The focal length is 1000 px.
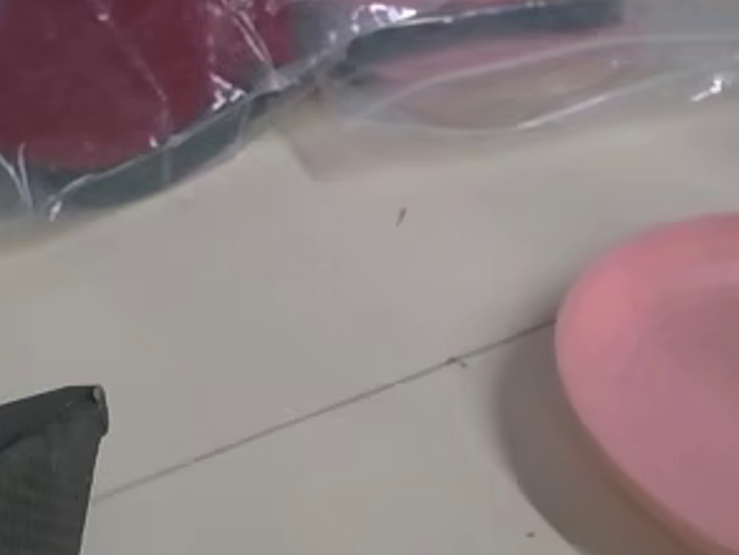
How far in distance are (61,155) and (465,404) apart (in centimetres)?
23.3

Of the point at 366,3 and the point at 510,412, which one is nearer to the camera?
the point at 510,412

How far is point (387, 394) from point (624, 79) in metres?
0.276

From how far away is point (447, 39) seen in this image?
525 millimetres

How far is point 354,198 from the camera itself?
18.43 inches

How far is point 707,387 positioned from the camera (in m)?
0.335

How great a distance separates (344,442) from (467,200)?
178mm

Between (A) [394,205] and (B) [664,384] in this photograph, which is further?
(A) [394,205]

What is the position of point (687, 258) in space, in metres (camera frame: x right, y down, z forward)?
(0.123, -0.007, 0.390)

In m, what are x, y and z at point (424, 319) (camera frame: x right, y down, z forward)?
(0.021, 0.016, 0.382)

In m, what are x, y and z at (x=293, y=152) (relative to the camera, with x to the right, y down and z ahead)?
(-0.038, -0.063, 0.508)

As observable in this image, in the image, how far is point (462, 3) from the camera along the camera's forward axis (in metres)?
0.520

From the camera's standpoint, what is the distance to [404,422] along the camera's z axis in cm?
33.1

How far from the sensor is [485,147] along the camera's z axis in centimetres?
51.2

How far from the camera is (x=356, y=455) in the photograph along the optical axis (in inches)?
12.48

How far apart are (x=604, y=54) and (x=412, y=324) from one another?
0.233 metres

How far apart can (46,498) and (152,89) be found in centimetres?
41.2

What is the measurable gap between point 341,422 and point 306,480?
1.17 inches

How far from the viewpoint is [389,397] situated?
0.342m

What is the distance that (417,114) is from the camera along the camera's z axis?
51.5cm
